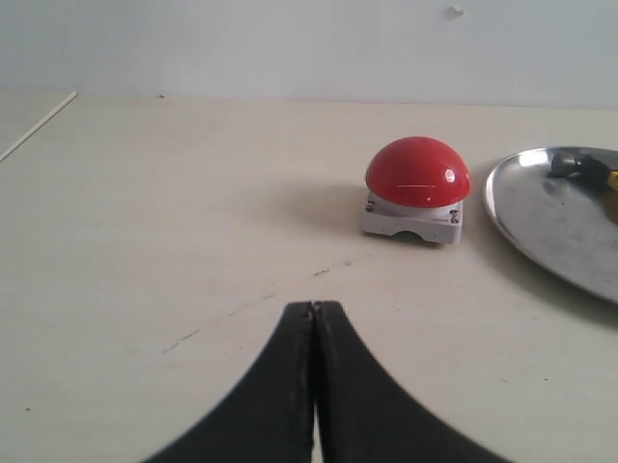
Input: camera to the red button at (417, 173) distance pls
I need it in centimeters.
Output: 34.8cm
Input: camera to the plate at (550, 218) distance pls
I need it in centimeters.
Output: 43.4cm
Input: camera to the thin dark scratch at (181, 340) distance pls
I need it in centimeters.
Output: 32.2cm
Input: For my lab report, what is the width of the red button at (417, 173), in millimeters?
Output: 77mm
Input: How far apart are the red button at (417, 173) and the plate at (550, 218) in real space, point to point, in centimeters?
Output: 16.8cm
